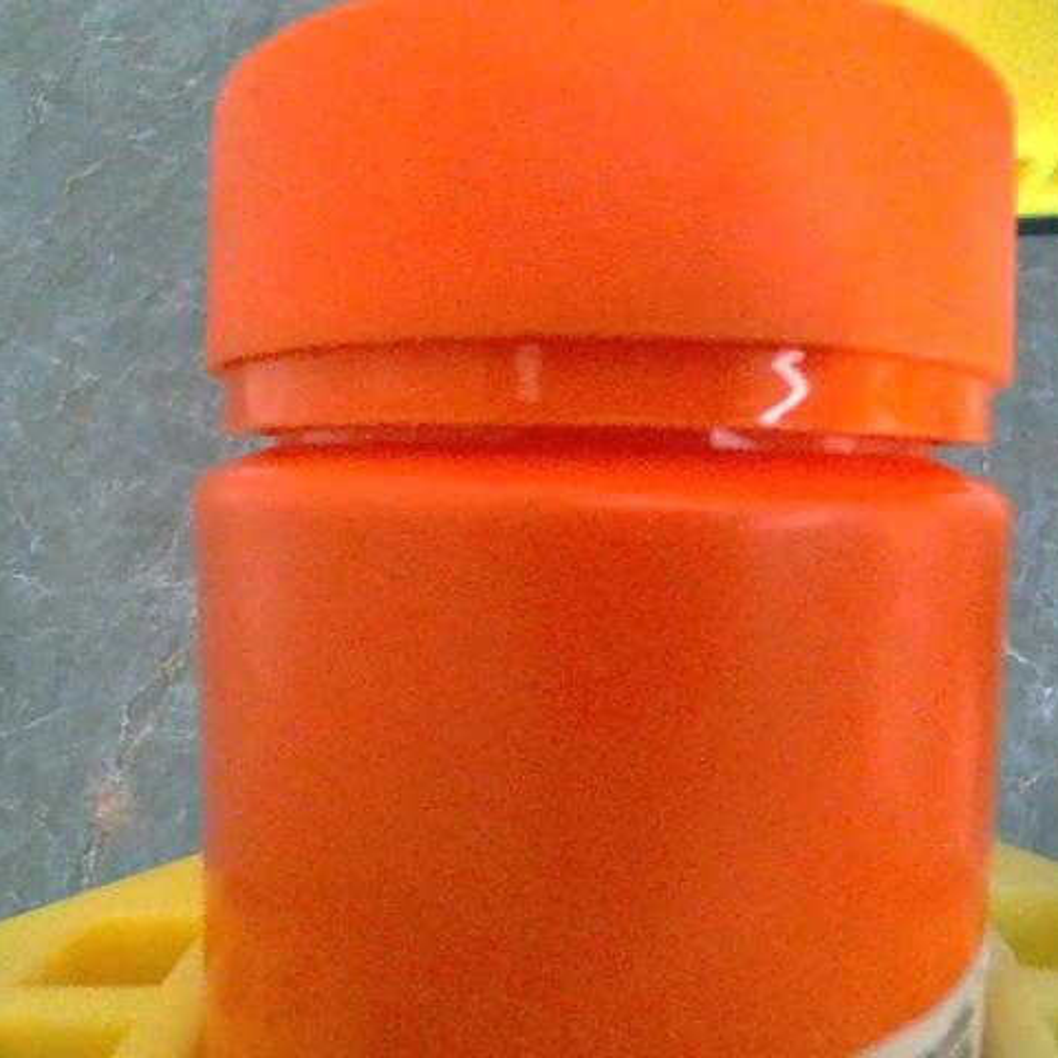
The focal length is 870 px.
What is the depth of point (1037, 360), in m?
0.41
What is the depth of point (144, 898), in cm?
7.0
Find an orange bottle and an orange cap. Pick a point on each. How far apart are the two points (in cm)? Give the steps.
Orange bottle: pixel (602, 589), depth ≈ 4.7 cm
Orange cap: pixel (754, 192), depth ≈ 4.7 cm
Gap across the image ≈ 2.3 cm
Depth gap = 4.7 - 4.7 = 0.0 cm
Straight-line distance = sqrt(gap across the image^2 + depth gap^2) = sqrt(2.3^2 + 0.0^2) = 2.3 cm
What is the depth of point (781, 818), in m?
0.05
